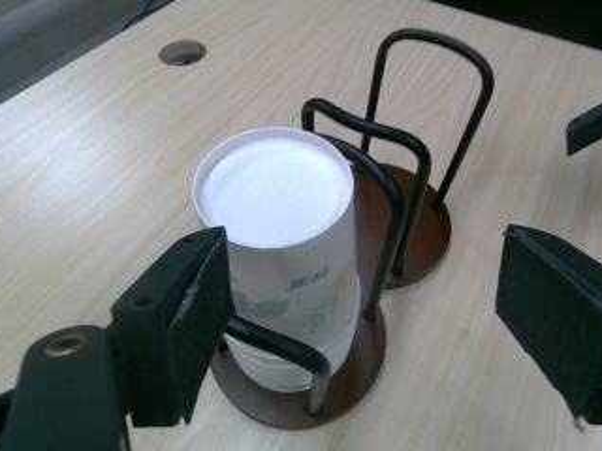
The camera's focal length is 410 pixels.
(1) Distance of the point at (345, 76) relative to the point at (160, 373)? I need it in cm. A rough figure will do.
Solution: 39 centimeters
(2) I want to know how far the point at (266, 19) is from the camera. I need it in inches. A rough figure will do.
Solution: 19 inches
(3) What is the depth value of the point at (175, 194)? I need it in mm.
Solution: 326 millimeters
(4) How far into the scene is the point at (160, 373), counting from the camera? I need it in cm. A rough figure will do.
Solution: 7 centimeters
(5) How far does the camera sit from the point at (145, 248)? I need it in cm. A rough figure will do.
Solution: 30 centimeters
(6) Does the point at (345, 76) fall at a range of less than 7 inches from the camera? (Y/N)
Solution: N
